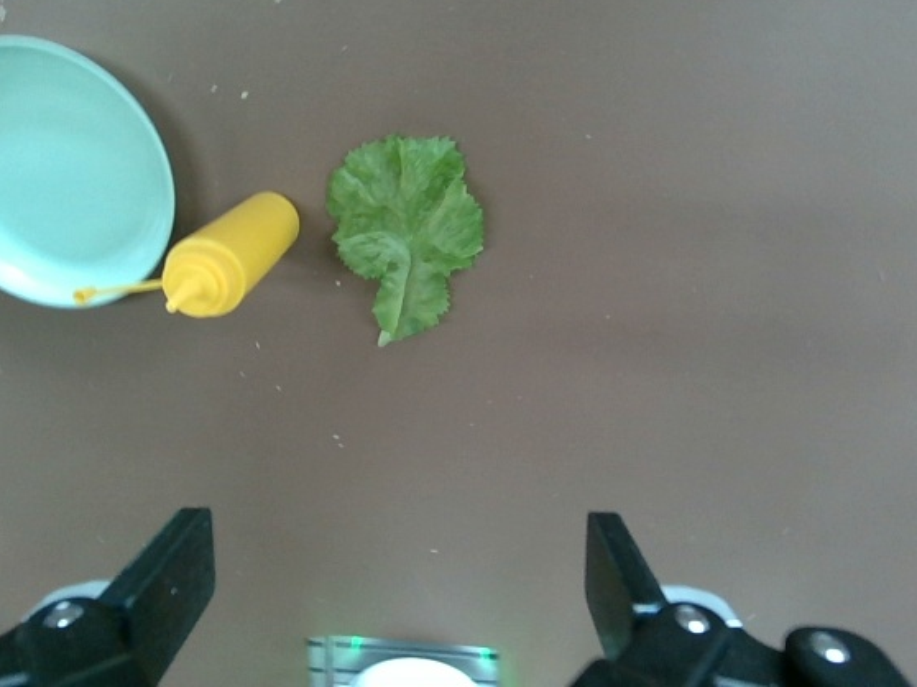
The gripper is over the green lettuce leaf at (401, 206) and must go to the yellow squeeze bottle at (216, 267). Which way across the image should it move, left or right?
Left.

Someone named the side of the green lettuce leaf at (401, 206) that the yellow squeeze bottle at (216, 267) is on and got it wrong. Which side did they name, left or right?
Right.

